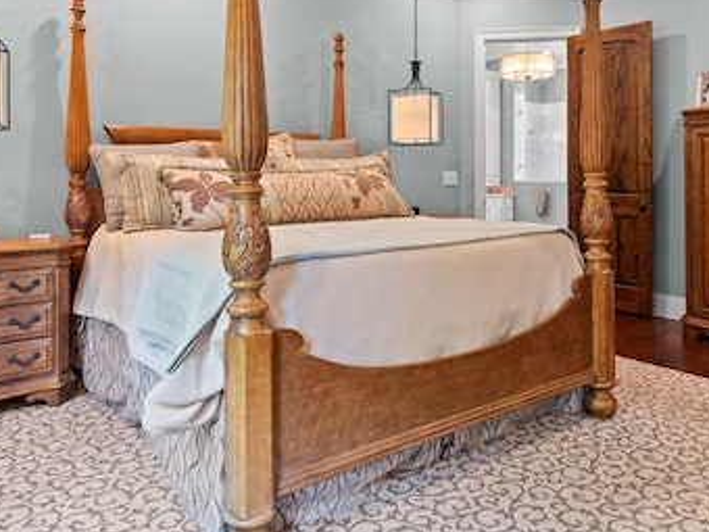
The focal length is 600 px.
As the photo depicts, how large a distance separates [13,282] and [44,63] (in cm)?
123

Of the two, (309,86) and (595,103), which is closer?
(595,103)

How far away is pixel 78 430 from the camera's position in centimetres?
259

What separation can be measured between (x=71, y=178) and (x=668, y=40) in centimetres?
420

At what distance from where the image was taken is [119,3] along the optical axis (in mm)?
3281

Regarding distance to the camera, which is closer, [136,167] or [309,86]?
[136,167]

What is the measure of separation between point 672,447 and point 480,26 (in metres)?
3.67

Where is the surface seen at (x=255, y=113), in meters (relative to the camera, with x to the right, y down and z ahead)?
(-0.26, -0.41, 1.57)

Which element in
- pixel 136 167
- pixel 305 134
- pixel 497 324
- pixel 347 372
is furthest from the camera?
pixel 305 134

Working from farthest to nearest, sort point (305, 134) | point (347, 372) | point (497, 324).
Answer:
1. point (305, 134)
2. point (497, 324)
3. point (347, 372)

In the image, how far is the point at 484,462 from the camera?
91.8 inches

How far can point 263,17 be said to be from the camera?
3.77 m

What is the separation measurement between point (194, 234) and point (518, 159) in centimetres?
580

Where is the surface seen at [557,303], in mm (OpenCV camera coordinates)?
(840, 143, 2535)

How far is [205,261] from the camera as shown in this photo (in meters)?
1.91

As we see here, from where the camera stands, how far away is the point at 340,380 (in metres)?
1.85

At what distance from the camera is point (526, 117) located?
290 inches

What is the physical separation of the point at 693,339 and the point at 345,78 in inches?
115

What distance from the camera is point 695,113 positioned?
3773 mm

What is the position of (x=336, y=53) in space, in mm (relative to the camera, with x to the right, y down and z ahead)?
(-125, -1504, 4082)

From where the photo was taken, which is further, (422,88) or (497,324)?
(422,88)

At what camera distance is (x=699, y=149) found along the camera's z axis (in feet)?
12.5

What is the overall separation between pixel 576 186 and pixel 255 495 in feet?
13.1
